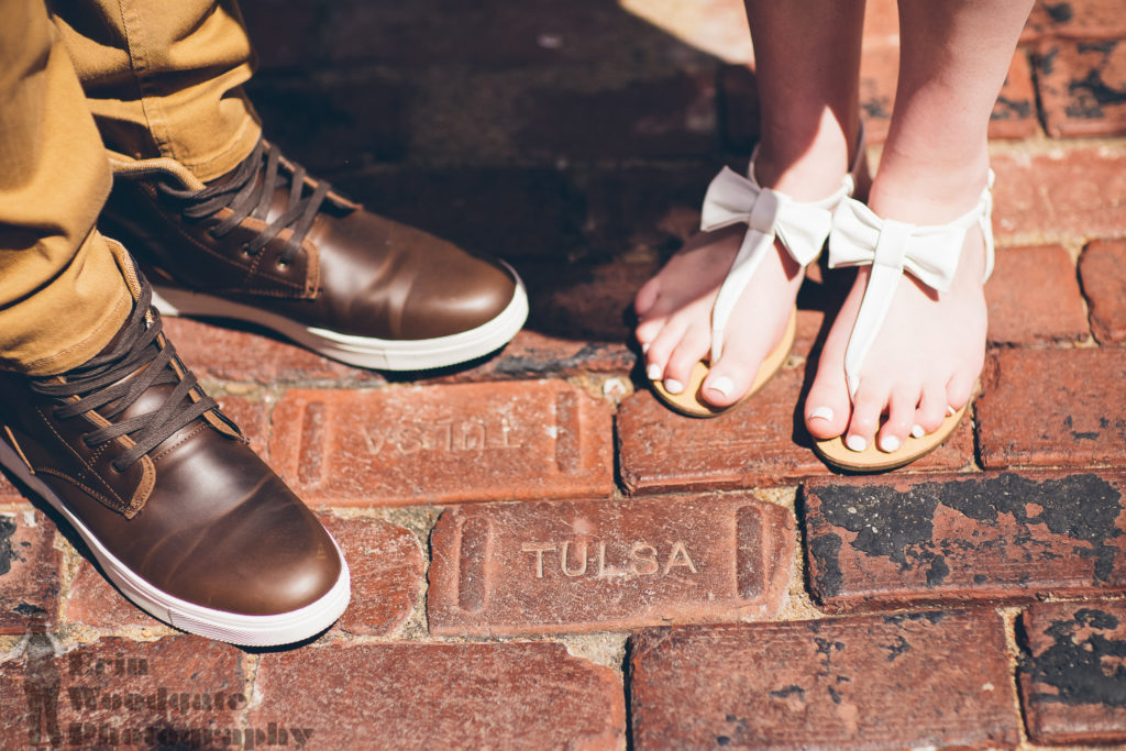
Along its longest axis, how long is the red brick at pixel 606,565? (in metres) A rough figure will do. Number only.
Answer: 0.20
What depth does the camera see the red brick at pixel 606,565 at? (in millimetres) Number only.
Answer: 604
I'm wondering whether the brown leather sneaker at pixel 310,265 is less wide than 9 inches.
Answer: yes
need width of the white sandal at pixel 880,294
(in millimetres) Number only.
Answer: 88
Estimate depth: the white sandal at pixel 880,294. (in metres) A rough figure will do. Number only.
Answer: 0.64
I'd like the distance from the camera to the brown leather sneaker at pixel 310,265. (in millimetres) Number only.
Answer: 666
